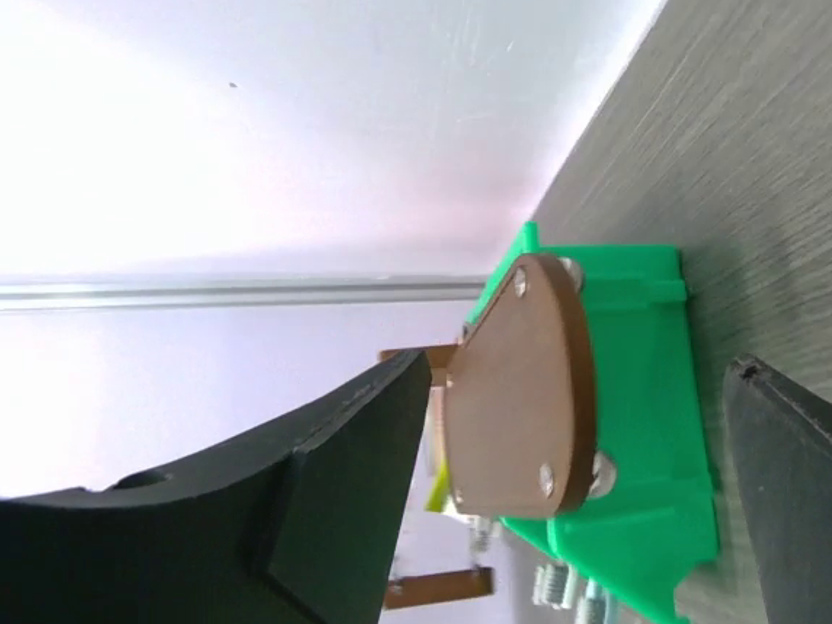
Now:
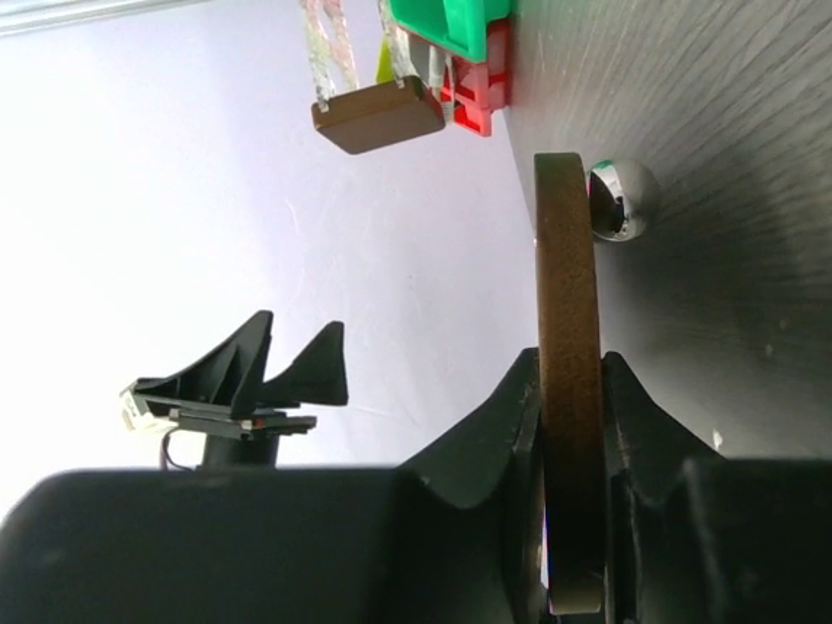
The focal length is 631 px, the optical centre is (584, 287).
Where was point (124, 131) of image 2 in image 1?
[113, 423]
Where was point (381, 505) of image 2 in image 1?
on the gripper
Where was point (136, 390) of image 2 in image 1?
out of view
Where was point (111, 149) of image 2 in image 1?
[92, 439]
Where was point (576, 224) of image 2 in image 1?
moved
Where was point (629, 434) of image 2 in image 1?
on the gripper
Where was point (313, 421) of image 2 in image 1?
out of view
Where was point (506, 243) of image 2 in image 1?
hidden
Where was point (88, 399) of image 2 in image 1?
out of view
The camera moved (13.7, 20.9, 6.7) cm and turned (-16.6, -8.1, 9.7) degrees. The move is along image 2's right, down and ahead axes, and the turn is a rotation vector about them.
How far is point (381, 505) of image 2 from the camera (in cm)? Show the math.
In image 1: it moves with the camera, so can't triangulate
Depth ~ 3.5 cm
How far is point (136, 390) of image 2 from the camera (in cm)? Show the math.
In image 1: out of view, so can't triangulate
Depth ~ 47.9 cm
